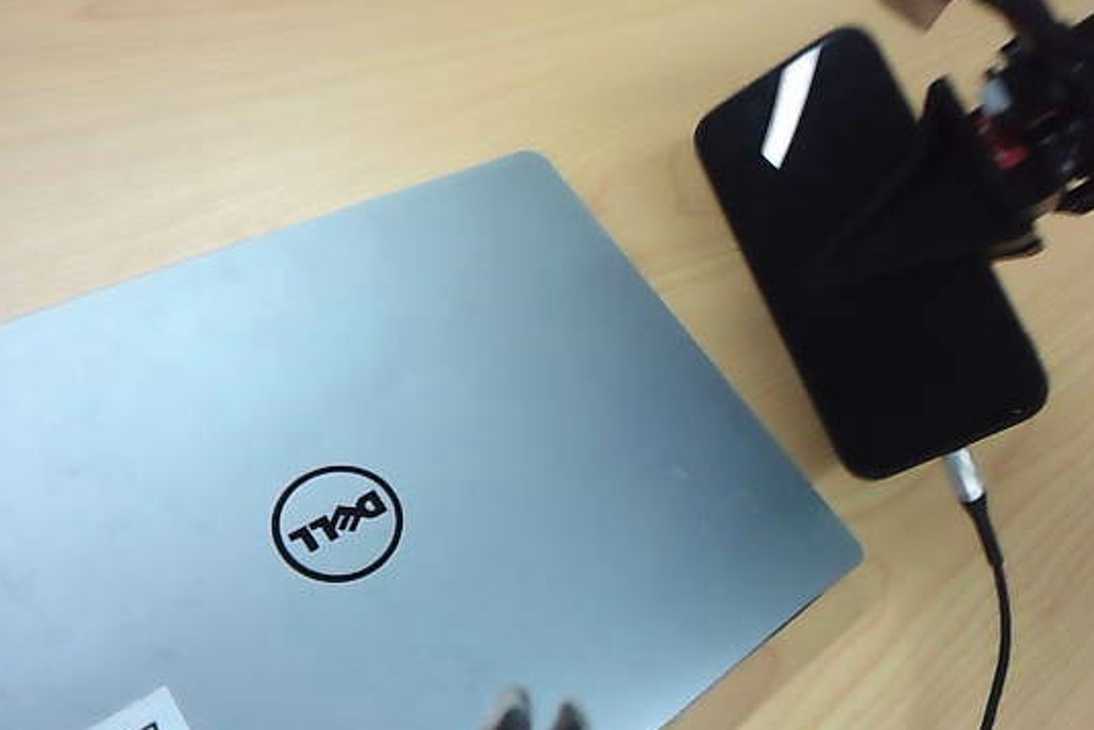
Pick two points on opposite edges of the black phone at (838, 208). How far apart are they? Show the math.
True size ≈ 16.9 cm
Edge pixels: (771, 72), (958, 447)
Size in pixels = √((958 - 771)² + (447 - 72)²) = 419 px
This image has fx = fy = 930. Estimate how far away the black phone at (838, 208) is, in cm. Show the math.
Distance = focal length × true size / size in pixels = 930 × 16.9 / 419 = 37.5 cm
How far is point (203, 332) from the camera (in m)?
0.32
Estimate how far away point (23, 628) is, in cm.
25.9
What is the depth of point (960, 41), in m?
0.62
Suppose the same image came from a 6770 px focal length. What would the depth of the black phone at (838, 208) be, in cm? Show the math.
Distance = focal length × true size / size in pixels = 6770 × 16.9 / 419 = 273.1 cm
